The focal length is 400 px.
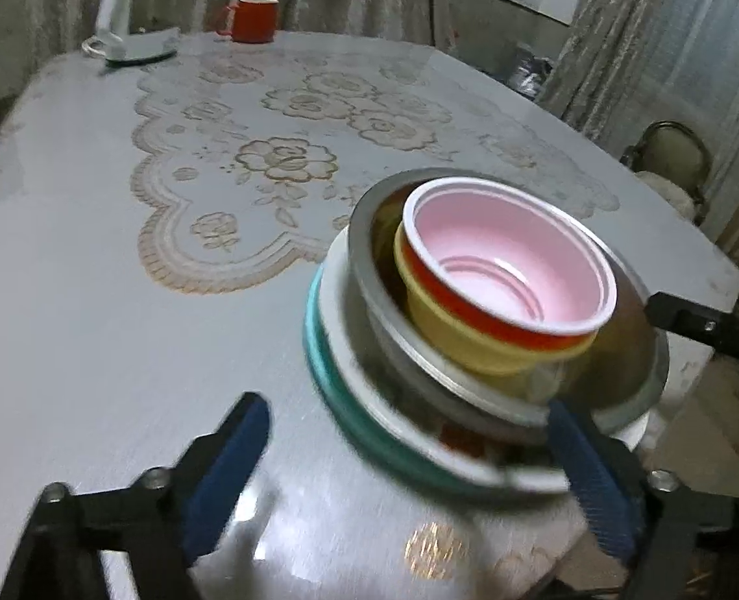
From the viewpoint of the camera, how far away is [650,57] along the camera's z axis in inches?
66.32

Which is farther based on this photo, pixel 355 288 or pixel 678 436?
pixel 678 436

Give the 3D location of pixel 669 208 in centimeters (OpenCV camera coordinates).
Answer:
(52.0, -15.8, 54.1)

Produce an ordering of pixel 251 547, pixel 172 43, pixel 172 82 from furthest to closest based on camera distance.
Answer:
pixel 172 43, pixel 172 82, pixel 251 547

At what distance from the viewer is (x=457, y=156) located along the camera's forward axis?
16.74 inches

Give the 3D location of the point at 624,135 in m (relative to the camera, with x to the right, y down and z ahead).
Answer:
(1.616, -1.053, 2.022)

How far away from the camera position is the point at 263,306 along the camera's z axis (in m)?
0.22

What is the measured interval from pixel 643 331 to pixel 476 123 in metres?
0.44

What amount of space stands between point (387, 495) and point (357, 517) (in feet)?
0.06

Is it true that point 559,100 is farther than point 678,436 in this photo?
Yes

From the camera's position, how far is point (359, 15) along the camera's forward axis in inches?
62.93

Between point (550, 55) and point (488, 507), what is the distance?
3.19 metres

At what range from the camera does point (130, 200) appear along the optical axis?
26.0cm

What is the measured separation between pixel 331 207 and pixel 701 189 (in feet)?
7.79

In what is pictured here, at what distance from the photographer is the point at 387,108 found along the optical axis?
0.48 metres

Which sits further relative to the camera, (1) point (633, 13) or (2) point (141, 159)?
(1) point (633, 13)

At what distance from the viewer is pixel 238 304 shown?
0.22 metres

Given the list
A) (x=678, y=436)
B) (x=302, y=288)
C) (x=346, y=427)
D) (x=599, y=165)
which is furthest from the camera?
(x=678, y=436)

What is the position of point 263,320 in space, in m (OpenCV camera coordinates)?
(-0.059, 0.012, 0.216)

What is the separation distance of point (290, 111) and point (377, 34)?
5.415ft

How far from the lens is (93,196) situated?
0.834 feet

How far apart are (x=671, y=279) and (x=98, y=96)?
0.74m

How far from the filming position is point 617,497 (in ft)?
0.20
